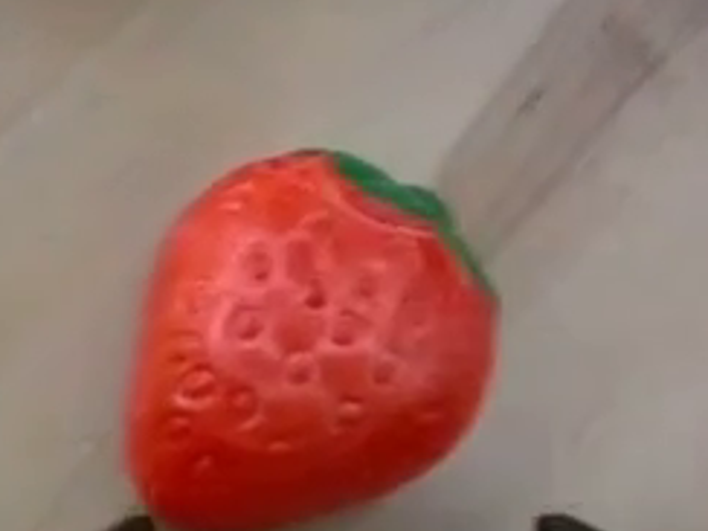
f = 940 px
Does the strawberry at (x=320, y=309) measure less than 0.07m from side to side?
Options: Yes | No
Yes
